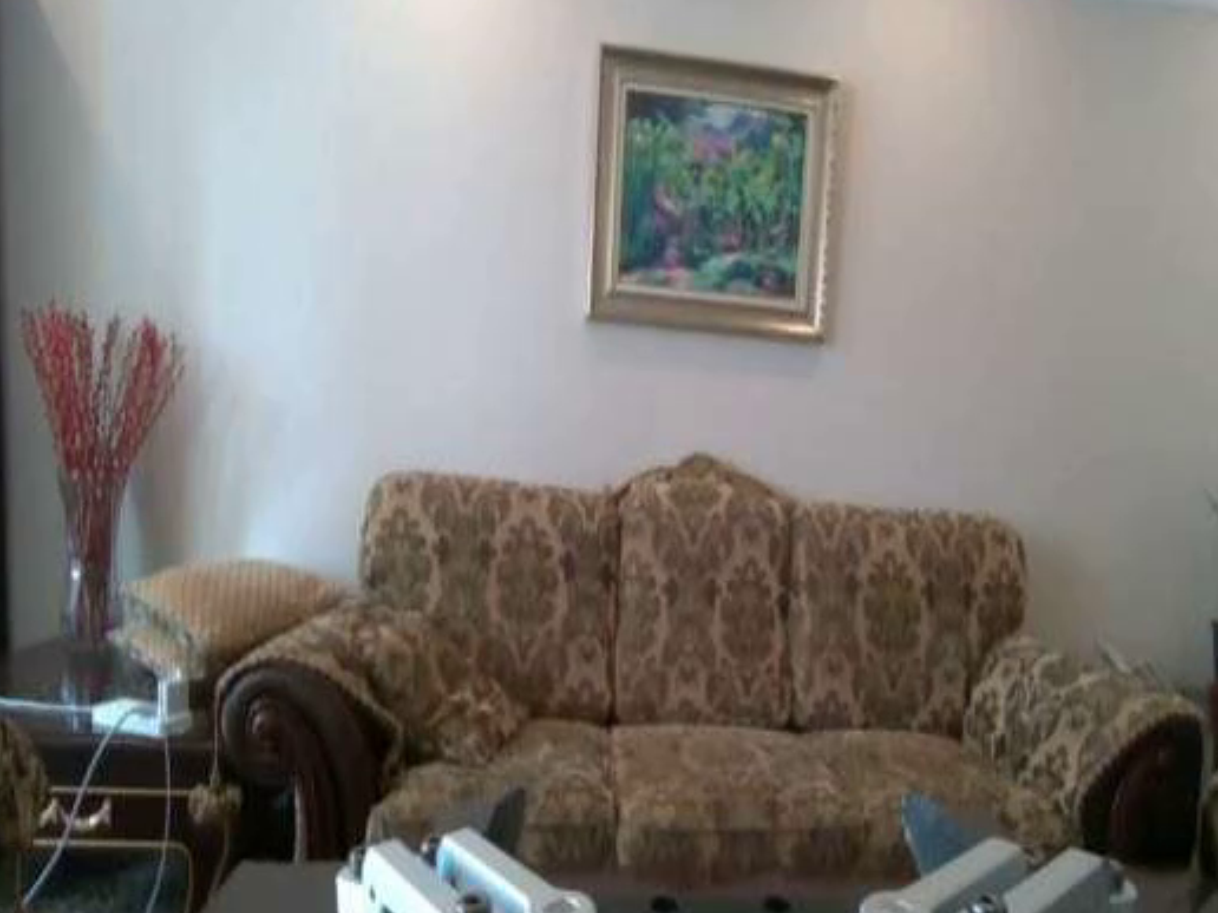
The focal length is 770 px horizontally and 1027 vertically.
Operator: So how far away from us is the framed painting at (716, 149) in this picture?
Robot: About 99.0 in
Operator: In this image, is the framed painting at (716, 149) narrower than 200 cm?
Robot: Yes
